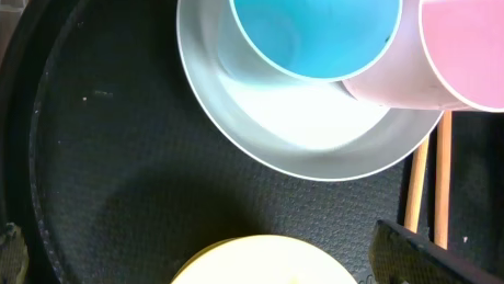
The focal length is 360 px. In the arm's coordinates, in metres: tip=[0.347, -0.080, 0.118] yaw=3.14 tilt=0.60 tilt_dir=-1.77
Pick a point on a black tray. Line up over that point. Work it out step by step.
Black tray: pixel (126, 185)
Where the gripper would land: (171, 195)
Gap right in the image ≈ -0.028 m
Gap up in the image ≈ 0.007 m
Image right, in the arm's axes = (cos(yaw), sin(yaw)) = (cos(3.14), sin(3.14)) = (-1.000, 0.002)
Image up, in the arm's axes = (-sin(yaw), cos(yaw)) = (-0.002, -1.000)
Move = gap right × image right + gap up × image up = -0.028 × (-1.000, 0.002) + 0.007 × (-0.002, -1.000) = (0.028, -0.007) m
Goal = tip + move = (0.347, -0.080) + (0.028, -0.007) = (0.375, -0.087) m
Length of the move = √(0.028² + (-0.007)²) = 0.029 m
Already lined up (within 0.02 m)? 0.029 ≥ 0.02, so no
